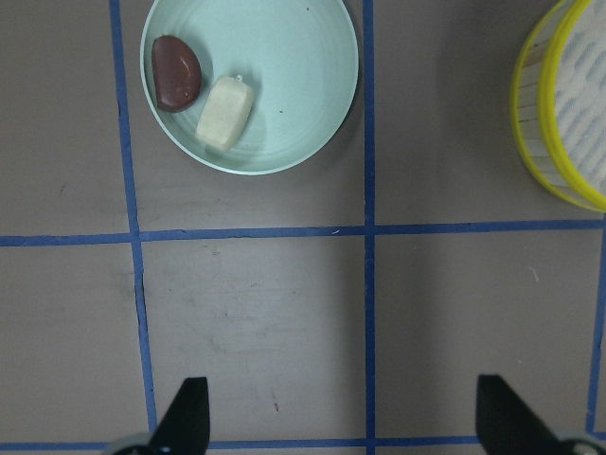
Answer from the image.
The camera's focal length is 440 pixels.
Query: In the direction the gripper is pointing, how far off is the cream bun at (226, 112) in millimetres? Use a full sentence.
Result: The remaining forward travel before the fingers are even with the cream bun at (226, 112) is 252 millimetres.
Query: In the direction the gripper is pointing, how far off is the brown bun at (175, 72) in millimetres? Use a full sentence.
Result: The remaining forward travel before the fingers are even with the brown bun at (175, 72) is 246 millimetres.
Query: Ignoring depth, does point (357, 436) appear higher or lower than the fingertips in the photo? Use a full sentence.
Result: In the photo, point (357, 436) appears lower than the fingertips.
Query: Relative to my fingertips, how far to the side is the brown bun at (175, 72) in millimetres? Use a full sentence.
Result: Compared with the fingertips, the brown bun at (175, 72) sits off to the side by 129 millimetres left.
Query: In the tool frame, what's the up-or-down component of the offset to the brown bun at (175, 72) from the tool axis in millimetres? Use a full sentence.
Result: In the tool frame, the up-or-down offset from the tool line to the brown bun at (175, 72) is 169 millimetres up.
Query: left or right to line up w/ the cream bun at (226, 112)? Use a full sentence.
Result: Measured against the claw, the cream bun at (226, 112) lies left.
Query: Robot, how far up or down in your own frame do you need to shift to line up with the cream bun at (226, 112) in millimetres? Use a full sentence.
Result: Aligning the fingers with the cream bun at (226, 112), as seen in the wrist camera, takes a vertical move of 135 millimetres up.
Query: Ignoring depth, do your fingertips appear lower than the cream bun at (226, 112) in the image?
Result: Yes.
